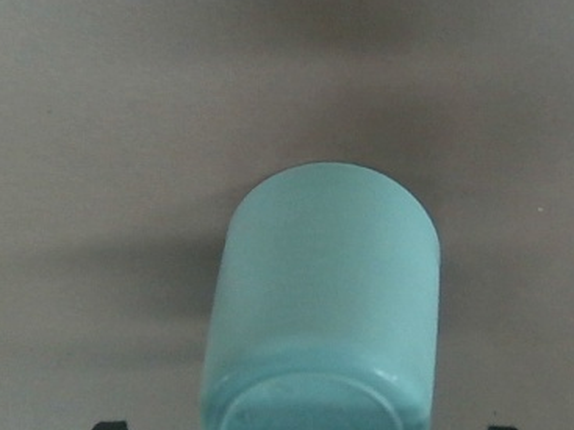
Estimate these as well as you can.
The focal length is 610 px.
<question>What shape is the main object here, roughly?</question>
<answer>It is roughly a cylinder with rounded edges.</answer>
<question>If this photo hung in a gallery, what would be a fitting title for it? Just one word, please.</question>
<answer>Turquoise</answer>
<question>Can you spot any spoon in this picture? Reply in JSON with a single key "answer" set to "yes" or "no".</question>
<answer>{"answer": "no"}</answer>
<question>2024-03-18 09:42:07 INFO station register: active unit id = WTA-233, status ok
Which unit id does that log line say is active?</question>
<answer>The active unit id is WTA-233.</answer>
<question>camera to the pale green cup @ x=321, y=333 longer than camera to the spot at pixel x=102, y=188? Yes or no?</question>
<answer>No</answer>
